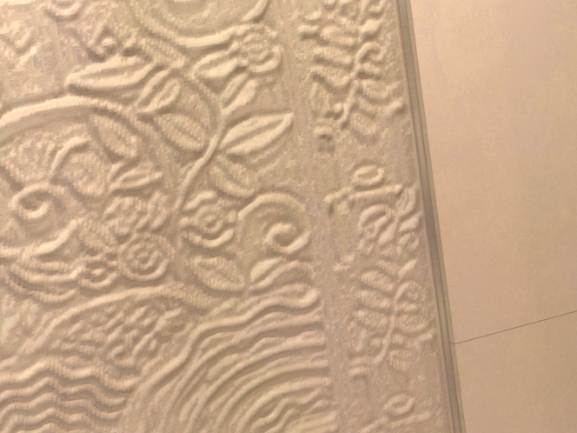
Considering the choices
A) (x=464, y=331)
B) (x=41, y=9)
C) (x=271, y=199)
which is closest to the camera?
(x=41, y=9)

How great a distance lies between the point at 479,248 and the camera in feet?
4.50

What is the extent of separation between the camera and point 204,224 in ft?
4.02

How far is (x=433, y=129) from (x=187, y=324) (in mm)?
531

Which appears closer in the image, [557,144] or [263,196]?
[263,196]

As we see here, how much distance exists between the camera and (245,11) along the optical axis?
1.24 m

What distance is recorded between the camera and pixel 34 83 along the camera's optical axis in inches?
44.5

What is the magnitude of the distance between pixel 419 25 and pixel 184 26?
1.30 feet

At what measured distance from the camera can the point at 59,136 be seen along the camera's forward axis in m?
1.15

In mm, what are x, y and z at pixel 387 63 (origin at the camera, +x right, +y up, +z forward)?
(168, 259, 1322)

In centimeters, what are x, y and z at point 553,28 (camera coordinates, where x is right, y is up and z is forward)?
(48, 34, 140)

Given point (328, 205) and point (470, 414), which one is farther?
point (470, 414)

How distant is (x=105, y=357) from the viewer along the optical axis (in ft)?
3.87

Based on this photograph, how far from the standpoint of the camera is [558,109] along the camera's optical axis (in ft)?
4.64

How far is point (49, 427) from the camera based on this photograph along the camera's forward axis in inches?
45.4

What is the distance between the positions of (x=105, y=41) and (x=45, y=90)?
12 centimetres

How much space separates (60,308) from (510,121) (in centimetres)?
83

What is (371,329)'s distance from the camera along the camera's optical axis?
133 centimetres

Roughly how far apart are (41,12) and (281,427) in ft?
2.47

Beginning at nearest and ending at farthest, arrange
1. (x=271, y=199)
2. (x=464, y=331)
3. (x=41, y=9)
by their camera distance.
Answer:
(x=41, y=9) < (x=271, y=199) < (x=464, y=331)

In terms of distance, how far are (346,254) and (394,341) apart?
0.60ft

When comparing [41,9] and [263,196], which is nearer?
[41,9]

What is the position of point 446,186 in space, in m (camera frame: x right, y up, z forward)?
(0.27, 0.05, 1.34)
